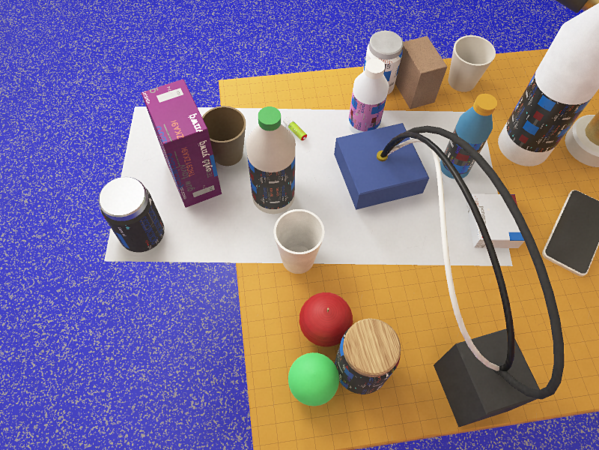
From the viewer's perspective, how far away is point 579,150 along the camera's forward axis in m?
0.873

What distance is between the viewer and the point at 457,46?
0.924 metres

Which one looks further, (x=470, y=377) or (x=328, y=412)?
(x=328, y=412)

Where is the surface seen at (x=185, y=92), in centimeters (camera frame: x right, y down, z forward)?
(-16.0, -18.5, 72.9)

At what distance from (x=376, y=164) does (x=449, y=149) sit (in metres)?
0.119

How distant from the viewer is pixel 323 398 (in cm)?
65.4

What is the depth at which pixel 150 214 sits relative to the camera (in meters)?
0.736

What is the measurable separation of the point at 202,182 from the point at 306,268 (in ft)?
0.678

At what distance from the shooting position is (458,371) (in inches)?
25.12

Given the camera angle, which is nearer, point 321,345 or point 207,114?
point 321,345

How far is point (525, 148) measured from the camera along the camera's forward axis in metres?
0.849

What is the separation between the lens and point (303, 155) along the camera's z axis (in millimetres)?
887

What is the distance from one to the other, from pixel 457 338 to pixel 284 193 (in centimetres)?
32.8

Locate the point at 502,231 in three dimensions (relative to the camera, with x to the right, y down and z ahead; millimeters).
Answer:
(309, 10, 793)

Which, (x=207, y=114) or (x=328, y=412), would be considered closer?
(x=328, y=412)

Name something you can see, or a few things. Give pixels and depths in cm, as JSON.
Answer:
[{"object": "jar", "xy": [368, 355], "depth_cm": 61.6}, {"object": "box", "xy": [183, 141], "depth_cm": 70.0}]

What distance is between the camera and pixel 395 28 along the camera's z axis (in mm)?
2044

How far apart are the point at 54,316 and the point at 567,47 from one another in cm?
139.9
